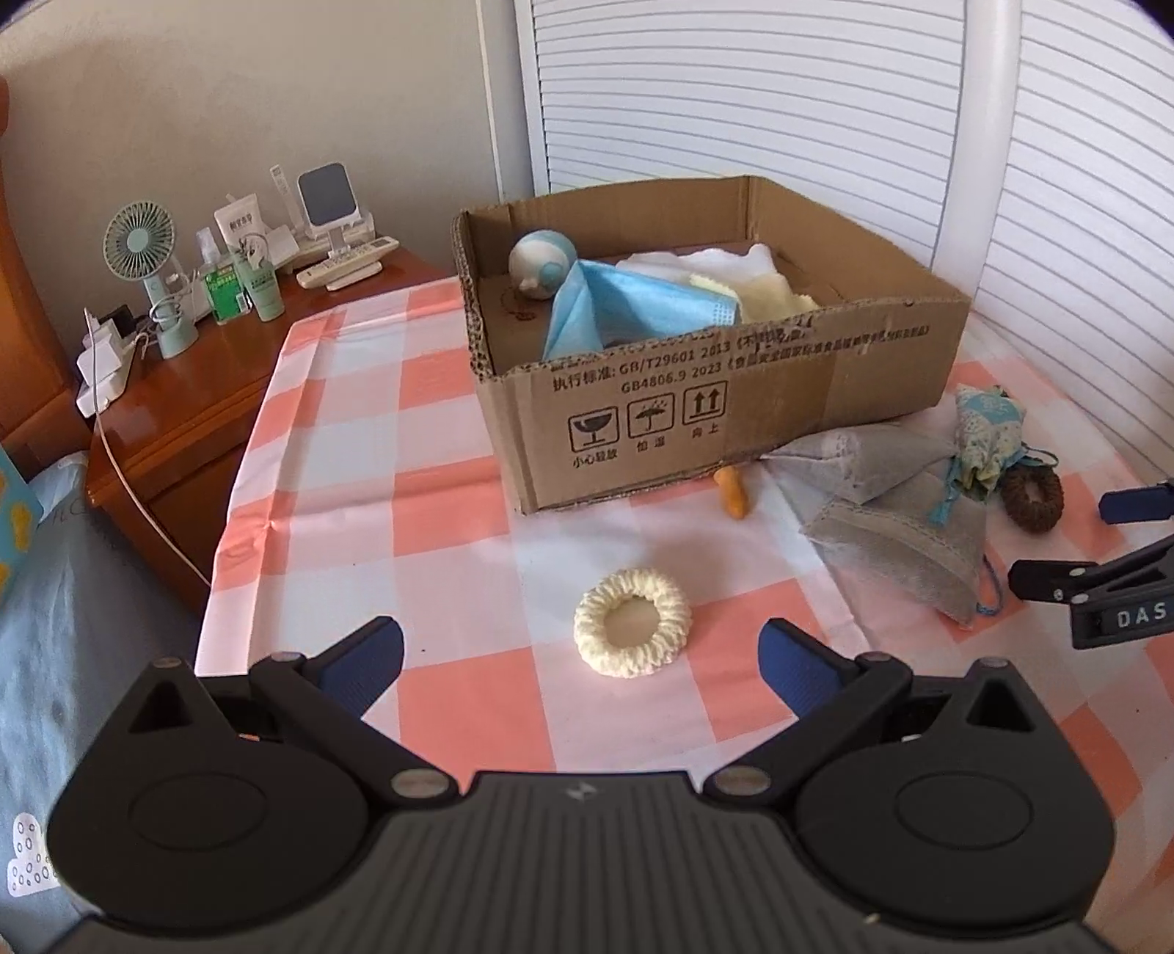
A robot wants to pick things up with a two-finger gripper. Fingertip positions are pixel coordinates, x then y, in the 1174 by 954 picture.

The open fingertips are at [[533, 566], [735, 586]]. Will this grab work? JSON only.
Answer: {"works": false, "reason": "slips"}

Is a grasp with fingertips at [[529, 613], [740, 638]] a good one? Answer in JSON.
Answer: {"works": true}

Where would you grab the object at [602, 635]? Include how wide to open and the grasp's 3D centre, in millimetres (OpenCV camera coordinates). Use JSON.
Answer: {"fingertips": [[547, 627], [720, 625]], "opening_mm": 65, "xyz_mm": [19, 51, 199]}

